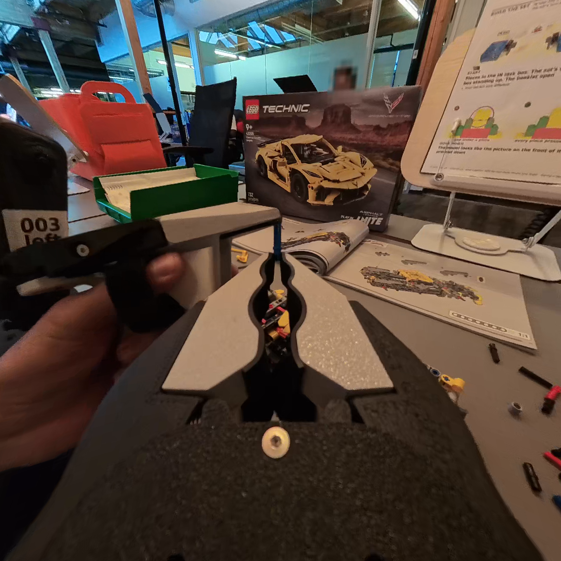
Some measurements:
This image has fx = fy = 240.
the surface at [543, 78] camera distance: 32.7 cm
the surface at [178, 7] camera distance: 454.2 cm
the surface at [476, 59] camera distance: 36.7 cm
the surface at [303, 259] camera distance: 39.7 cm
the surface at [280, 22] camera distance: 405.2 cm
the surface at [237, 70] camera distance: 449.1 cm
